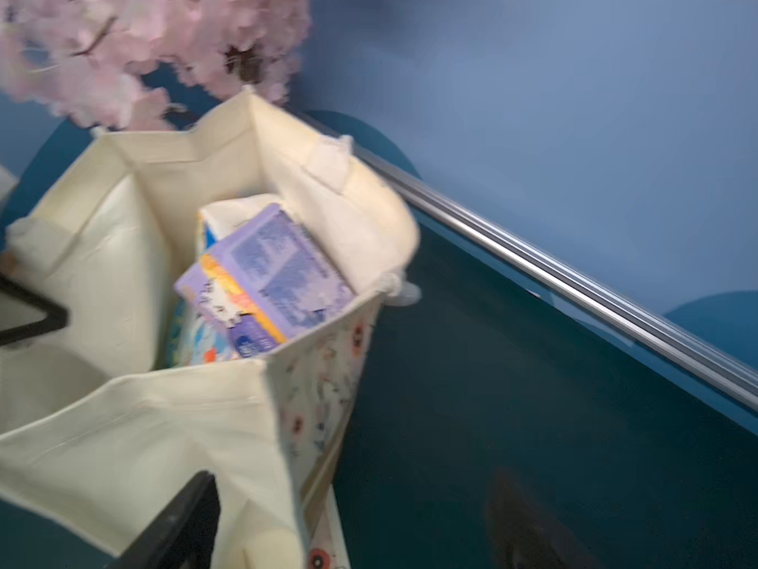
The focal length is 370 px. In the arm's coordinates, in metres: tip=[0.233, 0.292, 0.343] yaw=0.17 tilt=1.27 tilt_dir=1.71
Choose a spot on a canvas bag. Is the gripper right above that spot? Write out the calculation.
Canvas bag: pixel (50, 420)
Going straight down, the gripper lands: below the picture
Offset right in the picture ~ -0.145 m
Offset up in the picture ~ 0.059 m
Picture right, in the arm's axes = (cos(yaw), sin(yaw)) = (cos(0.17), sin(0.17)) = (0.986, 0.169)
Picture up, in the arm's axes = (-sin(yaw), cos(yaw)) = (-0.169, 0.986)
Move = offset right * picture right + offset up * picture up = -0.145 * (0.986, 0.169) + 0.059 * (-0.169, 0.986) = (-0.153, 0.034) m
New position = tip + move = (0.233, 0.292) + (-0.153, 0.034) = (0.080, 0.326) m
Length of the move = sqrt((-0.153)**2 + 0.034**2) = 0.157 m
Lined up (within 0.02 m)? 0.157 >= 0.02, so no
